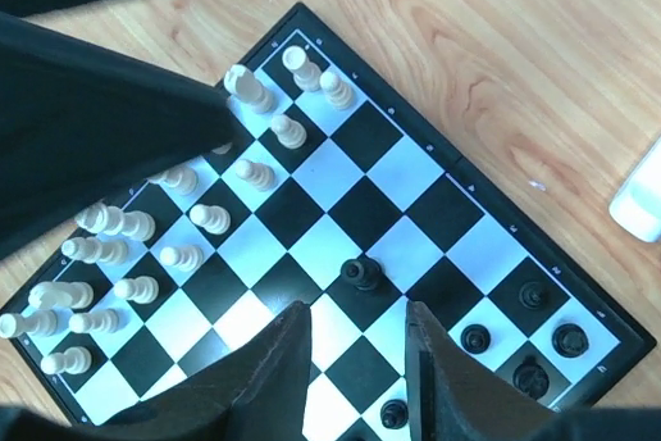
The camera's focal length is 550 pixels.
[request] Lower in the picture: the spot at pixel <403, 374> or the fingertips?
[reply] the spot at pixel <403, 374>
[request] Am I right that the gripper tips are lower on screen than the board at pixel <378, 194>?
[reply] yes
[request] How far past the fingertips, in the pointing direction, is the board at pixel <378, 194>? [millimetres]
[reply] 142
